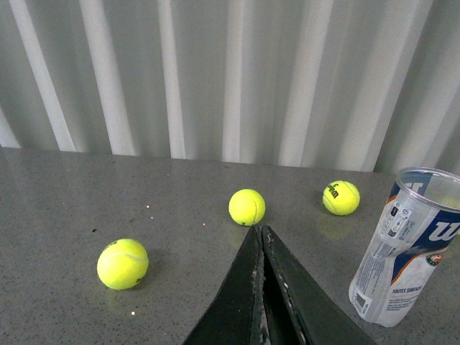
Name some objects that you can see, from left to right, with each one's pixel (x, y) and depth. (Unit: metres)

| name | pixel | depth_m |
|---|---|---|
| yellow tennis ball | [123, 263] | 0.376 |
| yellow tennis ball | [246, 207] | 0.504 |
| yellow tennis ball | [341, 198] | 0.546 |

